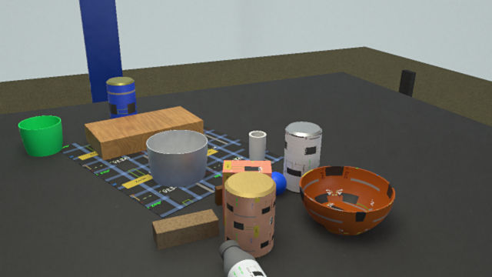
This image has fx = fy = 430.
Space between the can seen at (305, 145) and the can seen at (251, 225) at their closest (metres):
0.140 m
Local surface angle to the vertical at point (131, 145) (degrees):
0 deg
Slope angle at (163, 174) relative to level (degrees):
84 deg
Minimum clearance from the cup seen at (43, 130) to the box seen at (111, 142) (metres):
0.050 m
